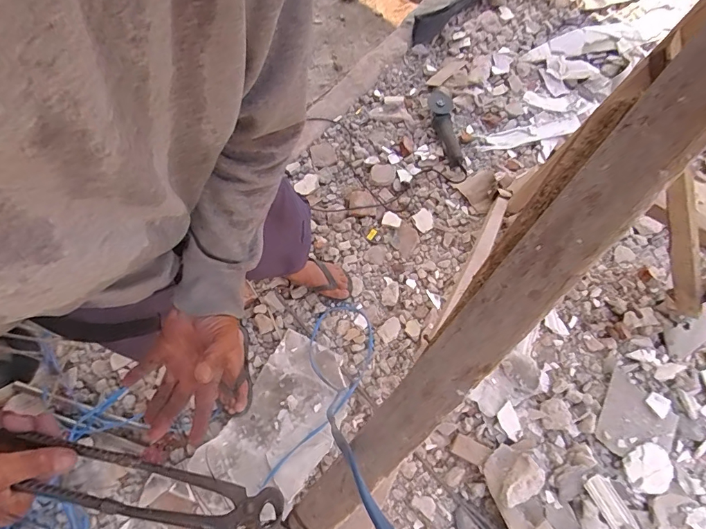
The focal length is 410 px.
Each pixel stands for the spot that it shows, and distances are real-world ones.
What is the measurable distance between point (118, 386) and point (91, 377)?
0.280ft

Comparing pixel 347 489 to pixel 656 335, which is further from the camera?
pixel 656 335

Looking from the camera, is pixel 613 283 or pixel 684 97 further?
pixel 613 283

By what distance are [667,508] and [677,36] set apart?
114.4 centimetres

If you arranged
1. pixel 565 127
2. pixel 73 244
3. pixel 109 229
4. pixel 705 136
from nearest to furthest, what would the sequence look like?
1. pixel 705 136
2. pixel 73 244
3. pixel 109 229
4. pixel 565 127

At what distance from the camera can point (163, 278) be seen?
1.526 ft

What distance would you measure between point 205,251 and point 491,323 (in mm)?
320

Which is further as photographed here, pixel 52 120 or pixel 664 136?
pixel 664 136

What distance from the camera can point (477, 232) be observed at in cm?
136.7

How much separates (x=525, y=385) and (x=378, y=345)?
440 mm

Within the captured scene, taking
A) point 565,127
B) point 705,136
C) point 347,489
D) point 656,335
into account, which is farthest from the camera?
point 565,127

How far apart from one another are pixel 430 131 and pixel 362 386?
3.006 feet

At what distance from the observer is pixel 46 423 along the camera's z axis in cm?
39.4

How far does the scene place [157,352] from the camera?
0.50 m

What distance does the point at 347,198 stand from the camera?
1.43 meters

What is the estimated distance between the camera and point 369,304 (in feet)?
4.29

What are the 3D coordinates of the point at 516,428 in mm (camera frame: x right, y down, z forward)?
(461, 463, 1163)

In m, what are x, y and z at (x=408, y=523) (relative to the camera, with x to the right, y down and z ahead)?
(0.150, 0.696, 1.110)

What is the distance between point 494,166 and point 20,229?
1.40m

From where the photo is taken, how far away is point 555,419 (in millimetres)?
1149

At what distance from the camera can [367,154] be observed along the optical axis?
1.50 metres

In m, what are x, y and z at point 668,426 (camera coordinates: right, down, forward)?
(0.859, 0.439, 1.121)

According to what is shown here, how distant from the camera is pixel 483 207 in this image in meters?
1.36
